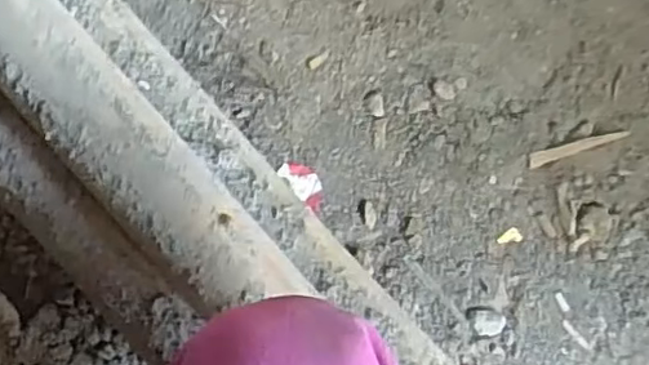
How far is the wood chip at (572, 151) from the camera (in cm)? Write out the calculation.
Opposite edges: (527, 165), (627, 130)
Real size ~ 11.2 cm
Size in pixels = sqrt((627 - 527)**2 + (165 - 130)**2) = 106 px
Focal length ~ 750 px
Distance from the camera = focal length * real size / size in pixels = 750 * 11.2 / 106 = 79.2 cm
